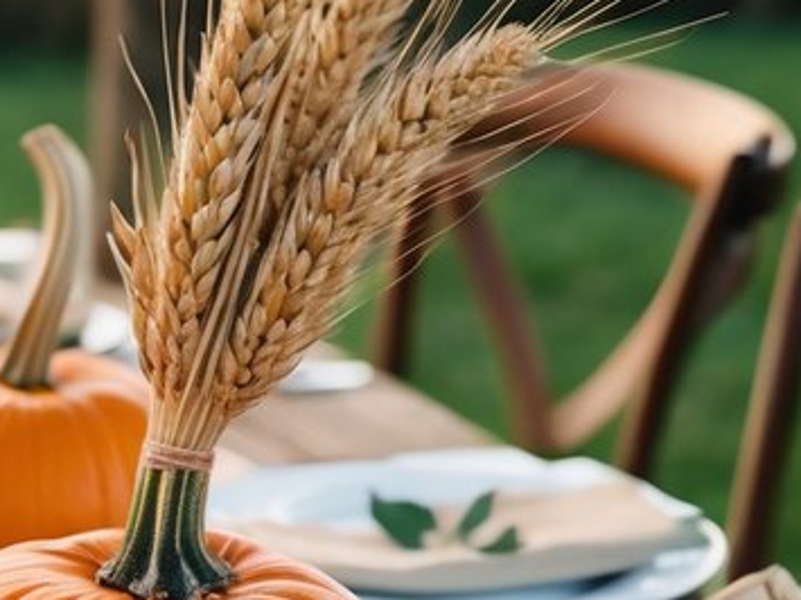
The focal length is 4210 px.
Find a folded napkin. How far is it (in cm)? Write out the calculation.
Location: (465, 569)
Edges: (251, 535), (700, 524)
Size in the image = √((700 − 251)² + (535 − 524)²) = 449 px
Actual size ≈ 22.1 cm
Depth = focal length × actual size / size in the image = 4210 × 22.1 / 449 = 207.2 cm
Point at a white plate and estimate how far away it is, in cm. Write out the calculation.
Location: (468, 483)
Edges: (222, 483), (709, 576)
Size in the image = √((709 − 222)² + (576 − 483)²) = 496 px
Actual size ≈ 25.6 cm
Depth = focal length × actual size / size in the image = 4210 × 25.6 / 496 = 217.3 cm
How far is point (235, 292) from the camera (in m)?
1.476
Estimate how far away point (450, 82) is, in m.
1.489
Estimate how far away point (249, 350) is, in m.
1.483
